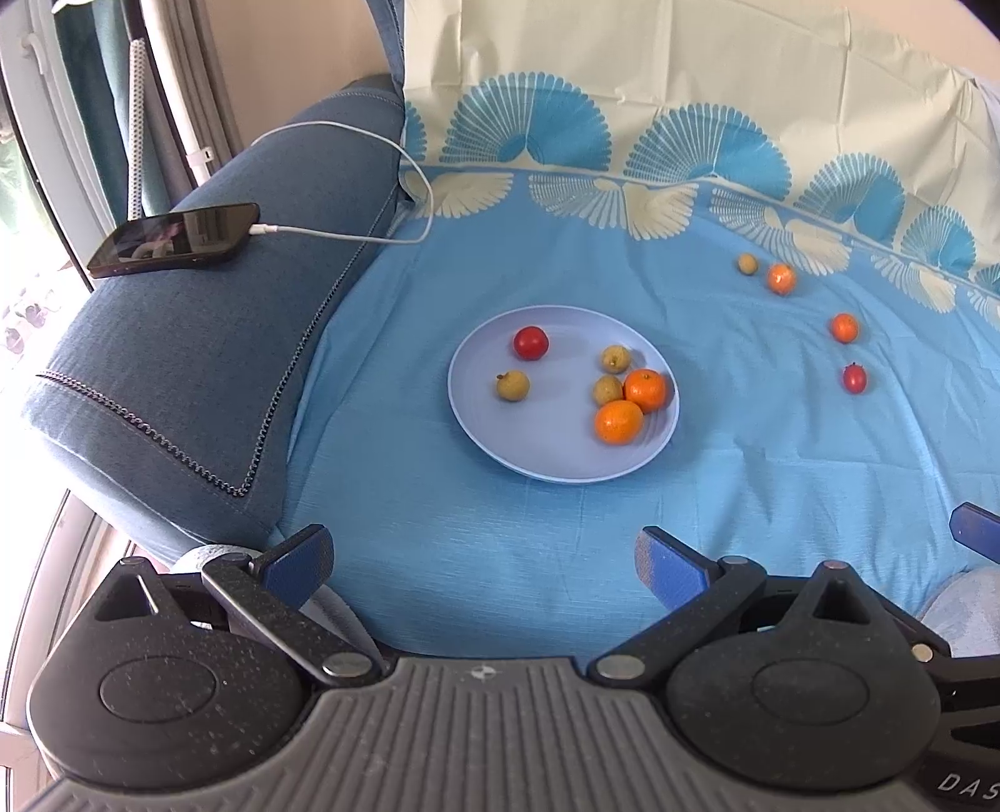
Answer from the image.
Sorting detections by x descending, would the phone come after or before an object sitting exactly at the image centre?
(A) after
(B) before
(A)
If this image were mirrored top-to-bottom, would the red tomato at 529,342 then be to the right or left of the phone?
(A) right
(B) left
(A)
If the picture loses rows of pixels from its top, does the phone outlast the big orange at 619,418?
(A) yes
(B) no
(B)
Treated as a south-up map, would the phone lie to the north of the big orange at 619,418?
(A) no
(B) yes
(A)
